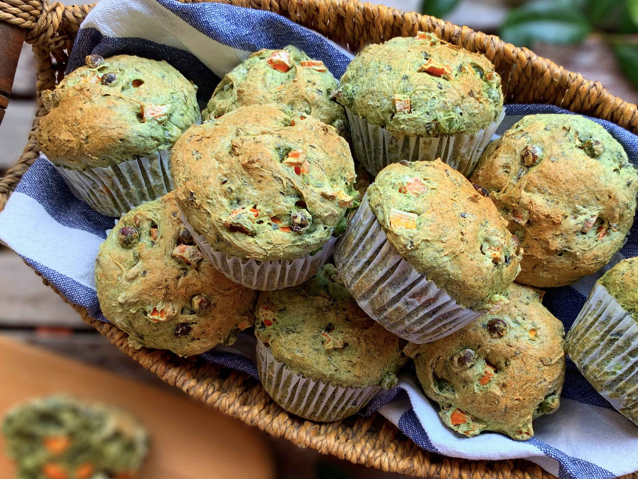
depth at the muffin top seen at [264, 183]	26.0 cm.
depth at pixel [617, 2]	46.6 cm.
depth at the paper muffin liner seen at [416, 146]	30.4 cm.
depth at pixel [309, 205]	26.0 cm.
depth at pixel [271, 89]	31.7 cm.
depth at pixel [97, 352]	49.0 cm.
